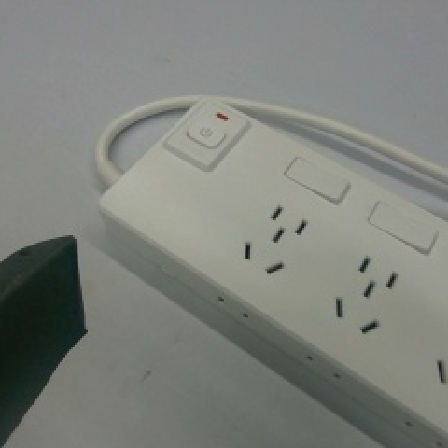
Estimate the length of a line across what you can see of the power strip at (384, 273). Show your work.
True size ≈ 8.9 cm
Opposite edges: (308, 372), (430, 215)
Size in pixels = √((430 − 308)² + (372 − 215)²) = 199 px
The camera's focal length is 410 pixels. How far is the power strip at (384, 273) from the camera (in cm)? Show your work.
Depth = focal length × true size ÷ size in pixels = 410 × 8.9 ÷ 199 = 18.3 cm
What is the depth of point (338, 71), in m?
0.264
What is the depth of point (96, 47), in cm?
26.5
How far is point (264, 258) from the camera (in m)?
0.172
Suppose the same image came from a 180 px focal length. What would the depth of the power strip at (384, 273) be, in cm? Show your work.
Depth = focal length × true size ÷ size in pixels = 180 × 8.9 ÷ 199 = 8.1 cm
